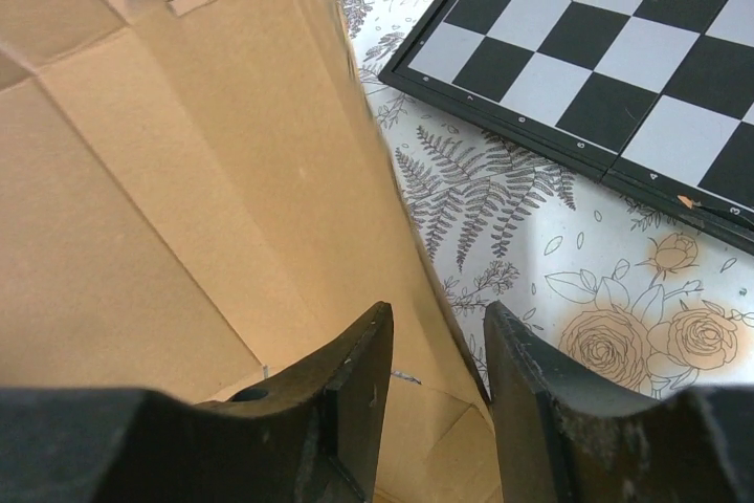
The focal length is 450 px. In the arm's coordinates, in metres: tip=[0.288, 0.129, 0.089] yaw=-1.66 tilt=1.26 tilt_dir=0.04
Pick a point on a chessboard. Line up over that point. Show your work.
Chessboard: pixel (702, 100)
Where the gripper would land: (494, 343)
Offset right in the picture ≈ 0.103 m
Offset up in the picture ≈ 0.103 m
Picture right, in the arm's axes = (cos(yaw), sin(yaw)) = (cos(-1.66), sin(-1.66)) = (-0.089, -0.996)
Picture up, in the arm's axes = (-sin(yaw), cos(yaw)) = (0.996, -0.089)
Move = offset right × picture right + offset up × picture up = 0.103 × (-0.089, -0.996) + 0.103 × (0.996, -0.089) = (0.093, -0.112) m
New position = tip + move = (0.288, 0.129) + (0.093, -0.112) = (0.381, 0.017) m
Length of the move = √(0.093² + (-0.112)²) = 0.146 m
Lined up already (within 0.02 m)? 0.146 ≥ 0.02, so no
